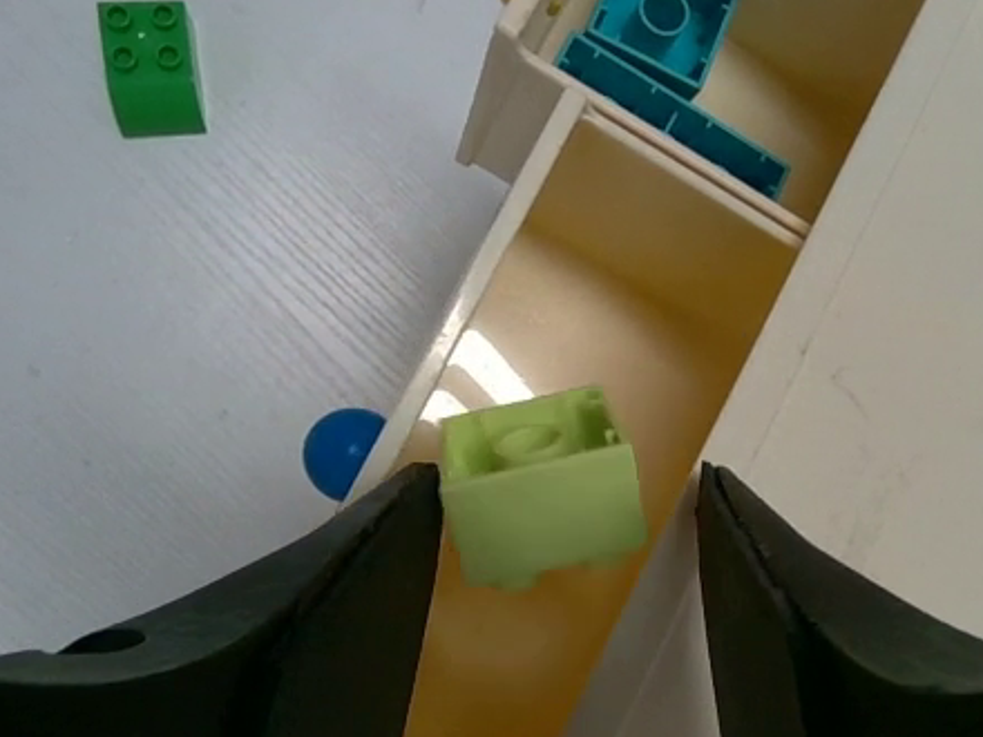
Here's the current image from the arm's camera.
1. With the camera looking straight north, which compass direction, east or west, leads from the blue knob seen at (342, 447) toward the pale yellow-green lego seen at (541, 485)?
East
2. Seen by the camera, which item is not farther right, the pale yellow-green lego seen at (541, 485) or the blue knob seen at (342, 447)?
The blue knob
